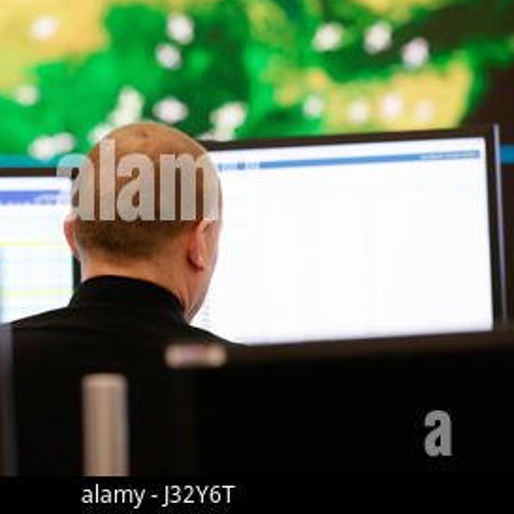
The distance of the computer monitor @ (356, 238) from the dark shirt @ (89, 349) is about 58 centimetres.
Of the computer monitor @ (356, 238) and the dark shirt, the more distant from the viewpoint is the computer monitor.
